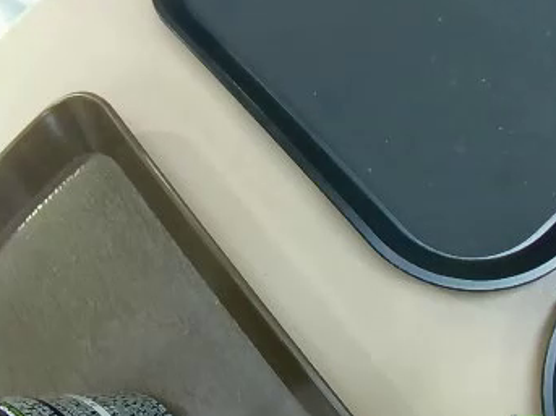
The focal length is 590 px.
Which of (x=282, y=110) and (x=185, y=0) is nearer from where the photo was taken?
(x=282, y=110)

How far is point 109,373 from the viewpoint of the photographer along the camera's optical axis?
0.257 m

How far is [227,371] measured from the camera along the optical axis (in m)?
0.245

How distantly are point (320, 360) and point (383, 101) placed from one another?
4.60 inches

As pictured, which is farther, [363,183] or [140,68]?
[140,68]

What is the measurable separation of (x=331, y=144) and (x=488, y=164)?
6.9cm

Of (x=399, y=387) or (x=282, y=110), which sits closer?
(x=399, y=387)

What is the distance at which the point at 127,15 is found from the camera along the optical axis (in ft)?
0.999

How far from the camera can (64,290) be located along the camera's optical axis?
10.73 inches

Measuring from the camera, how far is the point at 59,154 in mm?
283

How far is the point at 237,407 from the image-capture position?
241mm

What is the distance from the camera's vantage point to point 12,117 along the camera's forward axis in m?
0.308

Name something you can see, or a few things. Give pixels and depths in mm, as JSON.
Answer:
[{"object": "brown tray", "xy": [149, 292], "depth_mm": 262}]

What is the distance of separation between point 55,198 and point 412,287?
0.589 ft

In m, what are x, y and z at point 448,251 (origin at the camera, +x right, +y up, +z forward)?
(0.071, -0.017, 0.237)

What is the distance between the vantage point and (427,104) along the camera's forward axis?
0.253 m

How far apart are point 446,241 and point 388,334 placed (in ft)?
0.150

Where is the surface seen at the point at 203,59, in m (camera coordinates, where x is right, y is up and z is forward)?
(-0.036, 0.073, 0.279)
